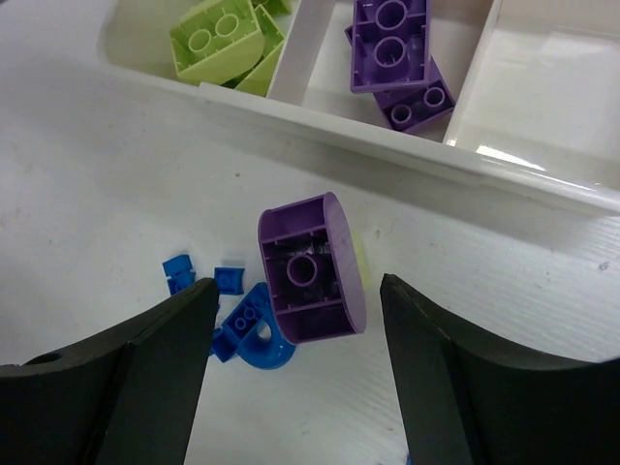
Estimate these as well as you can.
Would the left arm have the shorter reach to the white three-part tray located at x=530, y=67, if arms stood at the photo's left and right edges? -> No
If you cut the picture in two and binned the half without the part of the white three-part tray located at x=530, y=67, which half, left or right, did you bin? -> Left
